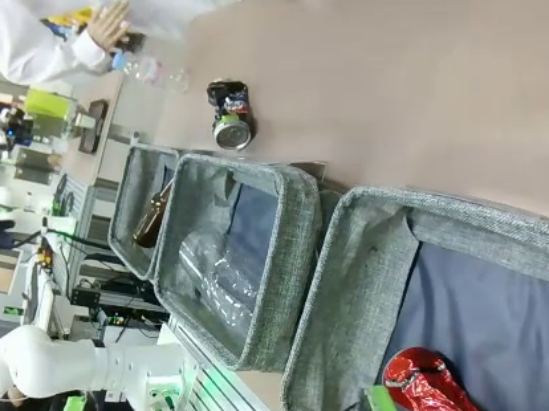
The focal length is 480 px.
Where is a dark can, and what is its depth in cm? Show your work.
Location: (234, 127)
Edges: (215, 116), (251, 111)
Size in the image = sqrt((251 - 215)^2 + (116 - 111)^2) = 36 px
Physical size: about 5.6 cm
Distance = focal length * physical size / size in the image = 480 * 5.6 / 36 = 74.7 cm
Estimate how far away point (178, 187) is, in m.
0.715
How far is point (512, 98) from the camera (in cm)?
34.1
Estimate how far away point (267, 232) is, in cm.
64.1
